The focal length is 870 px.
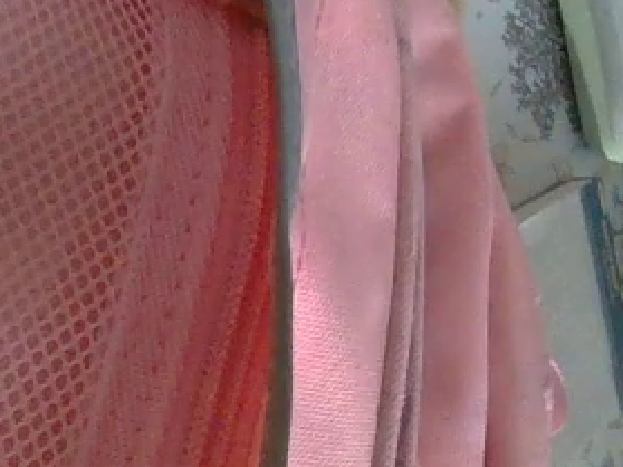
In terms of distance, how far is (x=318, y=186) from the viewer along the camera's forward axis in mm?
137

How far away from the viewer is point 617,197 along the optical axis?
374 millimetres

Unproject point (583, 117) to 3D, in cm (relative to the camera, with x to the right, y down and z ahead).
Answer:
(10.6, -4.5, 34.9)

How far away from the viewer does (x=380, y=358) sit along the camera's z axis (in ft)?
0.486

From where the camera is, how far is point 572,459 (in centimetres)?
34.5

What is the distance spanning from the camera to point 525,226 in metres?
0.306

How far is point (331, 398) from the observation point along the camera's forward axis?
0.136 metres

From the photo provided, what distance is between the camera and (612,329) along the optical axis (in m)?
0.339

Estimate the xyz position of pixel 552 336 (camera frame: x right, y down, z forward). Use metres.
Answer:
(0.085, 0.037, 0.316)

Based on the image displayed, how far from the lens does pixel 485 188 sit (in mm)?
211

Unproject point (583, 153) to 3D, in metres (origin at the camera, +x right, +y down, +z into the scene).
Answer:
(0.108, -0.032, 0.356)

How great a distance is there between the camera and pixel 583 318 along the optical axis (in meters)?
0.329
